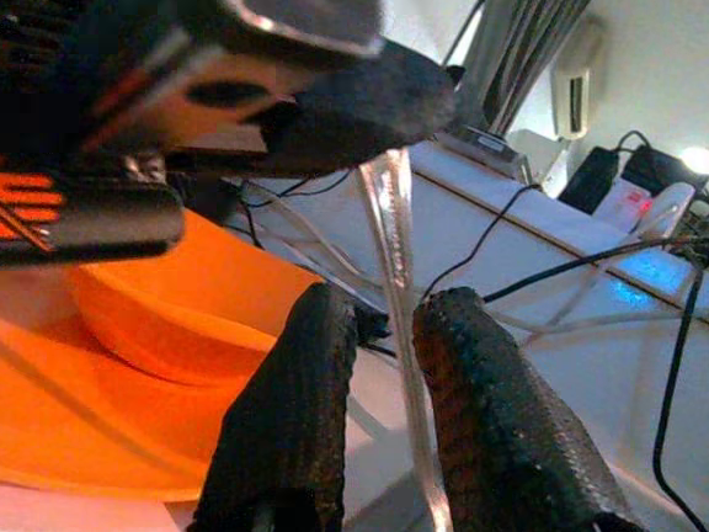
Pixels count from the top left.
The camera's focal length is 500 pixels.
Input: Which would the camera see as farther away: the surface at [245, 408] or the surface at [96, 482]?
A. the surface at [96, 482] B. the surface at [245, 408]
Output: A
Input: Camera distance of the surface at [645, 494]?
A. 5.7cm B. 22.6cm C. 44.9cm D. 11.3cm
Output: C
Input: Range to the surface at [334, 459]?
A. 2.0cm B. 6.4cm C. 1.1cm D. 3.5cm
Output: B
Input: Camera distance of the surface at [202, 113]?
A. 9.3cm B. 13.7cm C. 4.3cm D. 6.3cm
Output: D
Input: What's the distance between the surface at [89, 137] and the surface at [202, 113]?
Output: 1.5cm
Input: So is the surface at [89, 137] further from the camera than 20cm, would you say?
A. No B. Yes
Output: A
